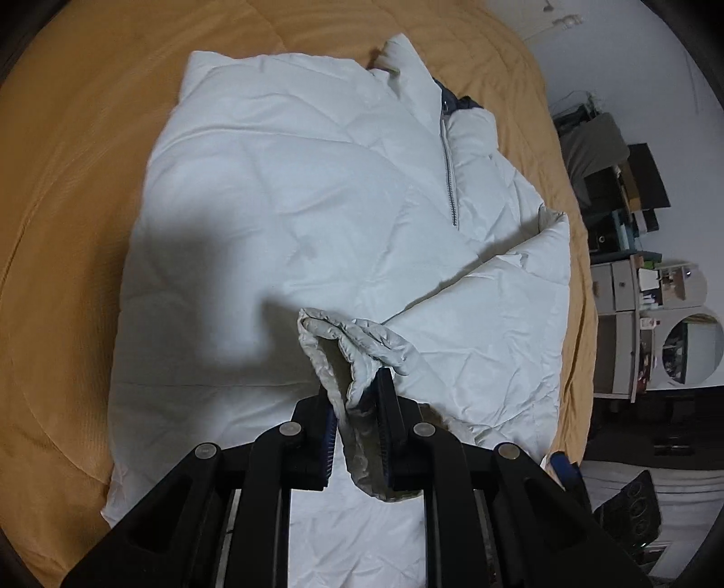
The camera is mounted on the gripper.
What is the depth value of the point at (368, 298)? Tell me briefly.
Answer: 0.196 m from the camera.
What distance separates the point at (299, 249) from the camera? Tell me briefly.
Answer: Looks like 0.171 m.
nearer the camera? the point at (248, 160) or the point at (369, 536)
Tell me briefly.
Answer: The point at (248, 160), I think.
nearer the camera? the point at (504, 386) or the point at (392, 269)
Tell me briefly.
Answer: That would be the point at (392, 269).
